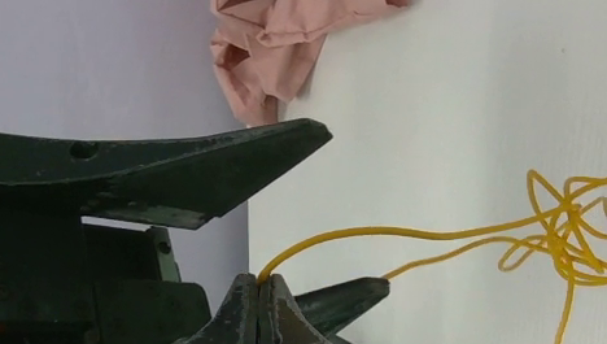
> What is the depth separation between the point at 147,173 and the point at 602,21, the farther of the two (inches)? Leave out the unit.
6.4
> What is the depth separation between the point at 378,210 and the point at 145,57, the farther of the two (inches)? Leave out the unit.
7.0
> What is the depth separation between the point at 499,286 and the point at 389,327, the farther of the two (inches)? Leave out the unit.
4.1
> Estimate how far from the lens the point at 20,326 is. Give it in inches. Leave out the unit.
6.2
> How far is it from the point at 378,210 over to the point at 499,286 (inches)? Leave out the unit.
5.6
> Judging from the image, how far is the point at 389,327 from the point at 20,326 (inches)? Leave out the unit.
15.9
